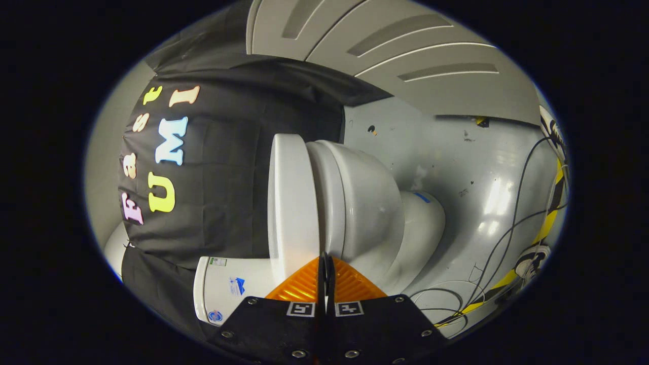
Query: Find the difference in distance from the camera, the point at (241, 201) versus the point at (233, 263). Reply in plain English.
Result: Around 483 millimetres deeper.
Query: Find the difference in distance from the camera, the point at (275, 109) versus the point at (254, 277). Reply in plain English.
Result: Around 450 millimetres deeper.
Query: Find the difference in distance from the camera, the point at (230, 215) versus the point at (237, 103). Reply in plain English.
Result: Around 180 millimetres deeper.
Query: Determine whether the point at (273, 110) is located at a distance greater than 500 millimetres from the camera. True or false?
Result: true
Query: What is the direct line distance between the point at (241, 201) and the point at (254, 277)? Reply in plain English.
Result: approx 651 millimetres
